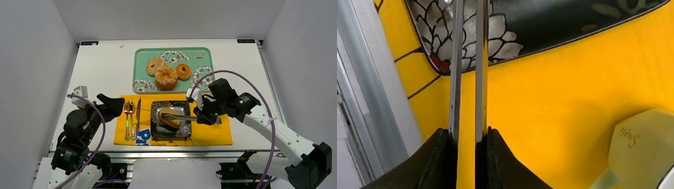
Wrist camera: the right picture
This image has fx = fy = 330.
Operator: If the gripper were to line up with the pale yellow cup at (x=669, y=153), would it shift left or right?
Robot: right
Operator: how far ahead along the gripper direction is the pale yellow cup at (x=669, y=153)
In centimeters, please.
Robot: 1.0 cm
